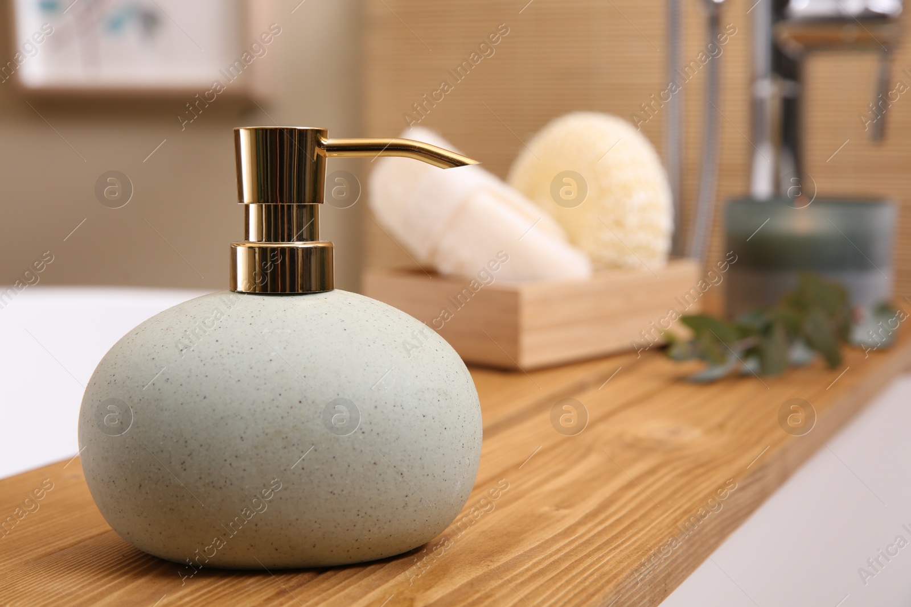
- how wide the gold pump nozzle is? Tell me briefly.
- For the gold pump nozzle, the width is 6 cm.
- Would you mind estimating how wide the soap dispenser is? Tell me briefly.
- For the soap dispenser, the width is 12 cm.
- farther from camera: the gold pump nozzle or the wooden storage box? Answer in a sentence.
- Measured from the camera, the farther of the gold pump nozzle and the wooden storage box is the wooden storage box.
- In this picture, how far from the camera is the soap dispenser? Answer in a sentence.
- Relative to the camera, the soap dispenser sits at a depth of 40 cm.
